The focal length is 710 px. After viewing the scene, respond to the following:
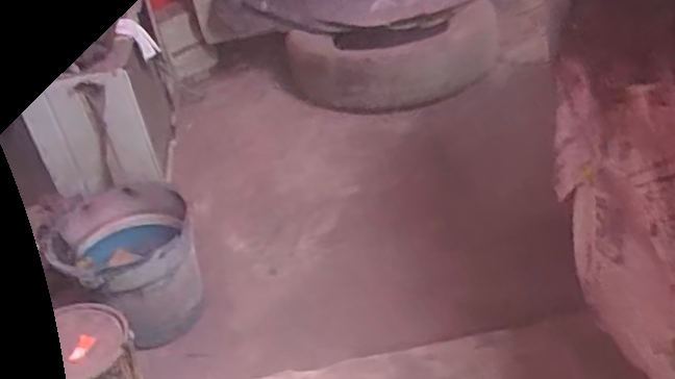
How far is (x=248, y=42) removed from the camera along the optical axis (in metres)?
1.75

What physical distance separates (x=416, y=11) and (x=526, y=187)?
559mm

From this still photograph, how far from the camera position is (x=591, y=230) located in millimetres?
1127

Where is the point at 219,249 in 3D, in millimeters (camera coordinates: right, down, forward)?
(-235, 119, 1417)

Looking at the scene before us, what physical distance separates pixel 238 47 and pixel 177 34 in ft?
0.58

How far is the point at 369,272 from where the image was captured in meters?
1.33

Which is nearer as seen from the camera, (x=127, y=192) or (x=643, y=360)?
(x=643, y=360)

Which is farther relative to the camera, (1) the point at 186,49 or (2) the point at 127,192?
(1) the point at 186,49

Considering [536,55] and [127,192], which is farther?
[536,55]

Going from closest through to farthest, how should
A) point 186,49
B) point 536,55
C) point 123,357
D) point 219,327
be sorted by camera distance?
point 123,357 → point 219,327 → point 186,49 → point 536,55

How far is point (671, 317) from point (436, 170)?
67.9cm

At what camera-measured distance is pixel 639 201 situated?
943 millimetres

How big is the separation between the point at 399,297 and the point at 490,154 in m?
0.45

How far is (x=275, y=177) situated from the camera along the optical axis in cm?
163.3

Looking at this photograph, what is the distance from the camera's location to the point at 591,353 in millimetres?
1132

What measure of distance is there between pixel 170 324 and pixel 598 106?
2.519ft

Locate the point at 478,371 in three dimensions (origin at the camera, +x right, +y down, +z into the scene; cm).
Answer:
(22.4, 28.9, 113.1)

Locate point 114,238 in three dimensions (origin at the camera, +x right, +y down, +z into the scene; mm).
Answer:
(-391, 87, 1244)

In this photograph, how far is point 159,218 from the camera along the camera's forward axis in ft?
4.08

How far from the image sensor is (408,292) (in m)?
1.29

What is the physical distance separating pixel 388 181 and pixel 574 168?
0.49 metres

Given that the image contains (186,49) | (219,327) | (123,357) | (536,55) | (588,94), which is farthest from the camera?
(536,55)

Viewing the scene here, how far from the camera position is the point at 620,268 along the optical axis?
107.5 centimetres
